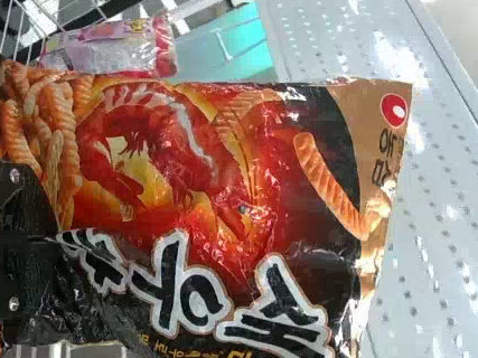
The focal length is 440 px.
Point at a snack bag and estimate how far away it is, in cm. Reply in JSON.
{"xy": [137, 48], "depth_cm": 65.0}
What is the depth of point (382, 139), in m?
0.160
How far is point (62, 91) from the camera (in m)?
0.185
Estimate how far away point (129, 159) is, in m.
0.167
